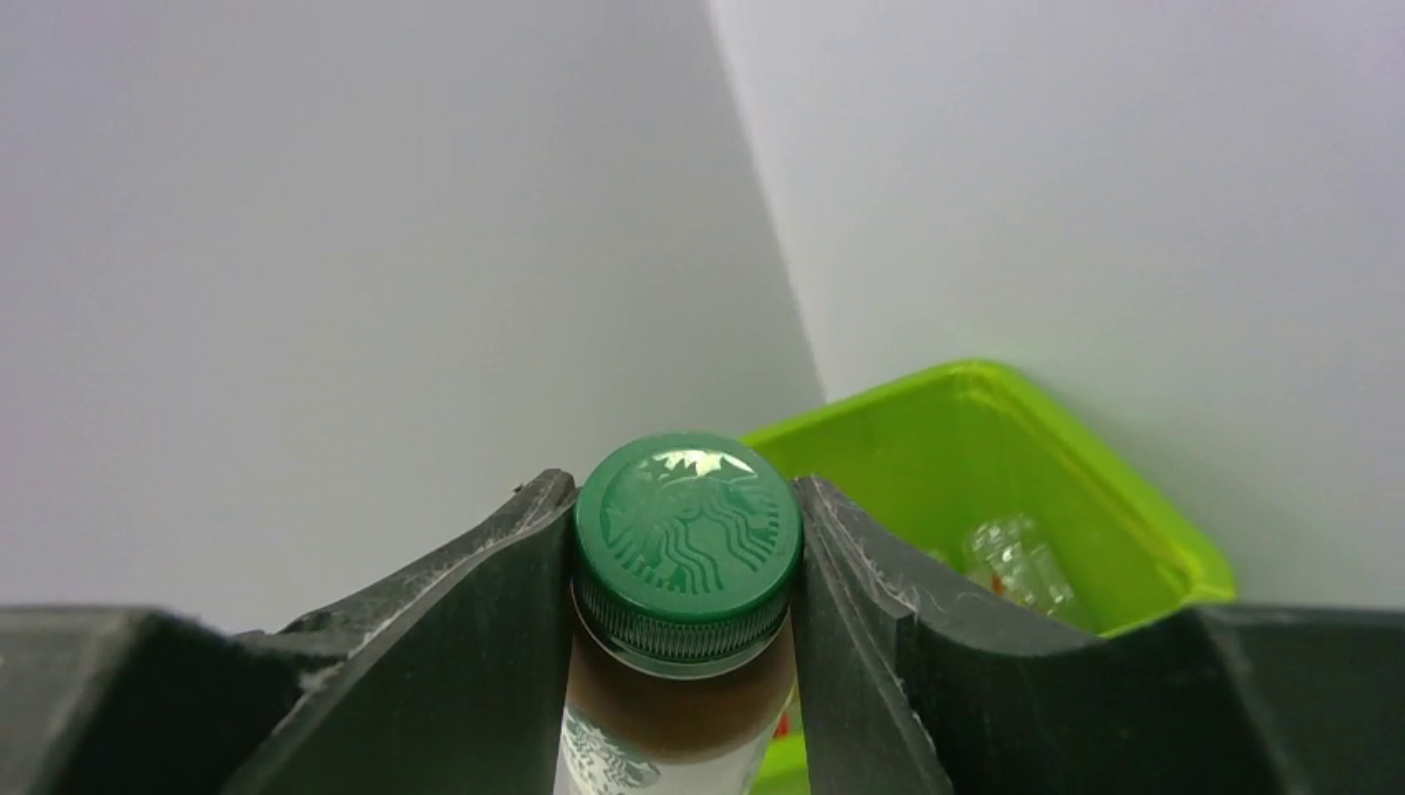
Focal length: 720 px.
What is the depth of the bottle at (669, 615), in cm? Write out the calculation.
Real span: about 3.4 cm
Endpoints: (578, 611), (789, 621)
Apparent span = sqrt((789 - 578)^2 + (621 - 611)^2) = 211 px
Distance = focal length * real span / apparent span = 720 * 3.4 / 211 = 11.6 cm
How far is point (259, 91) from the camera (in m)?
0.47
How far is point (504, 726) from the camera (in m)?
0.09
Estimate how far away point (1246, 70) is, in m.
0.31
